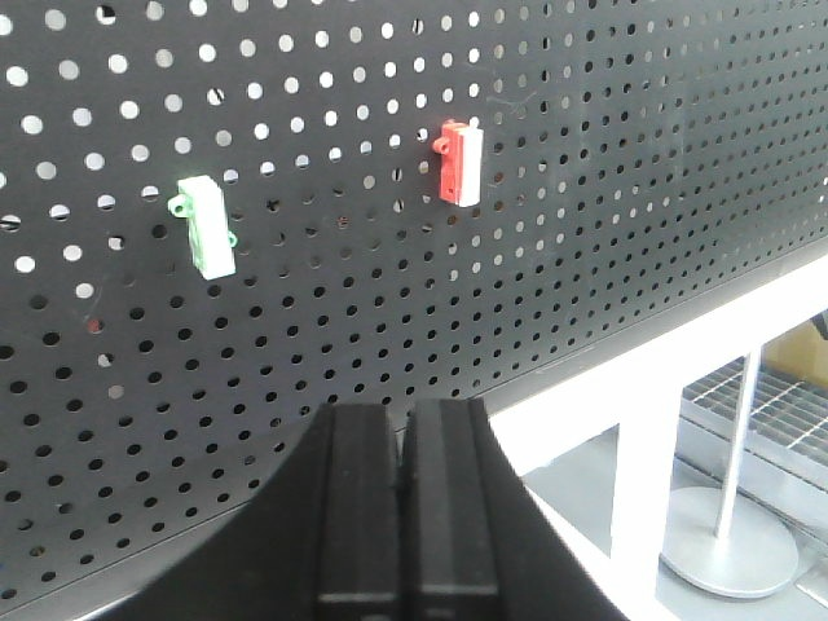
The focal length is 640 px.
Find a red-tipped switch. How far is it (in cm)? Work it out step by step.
Location: (459, 163)
Opposite edges: (453, 203), (458, 122)
Size in the image = sqrt((458 - 453)^2 + (203 - 122)^2) = 81 px
True size: about 3.9 cm
Distance from the camera = focal length * true size / size in the image = 640 * 3.9 / 81 = 30.8 cm
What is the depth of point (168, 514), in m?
0.309
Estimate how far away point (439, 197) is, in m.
0.327
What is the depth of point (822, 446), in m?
1.269
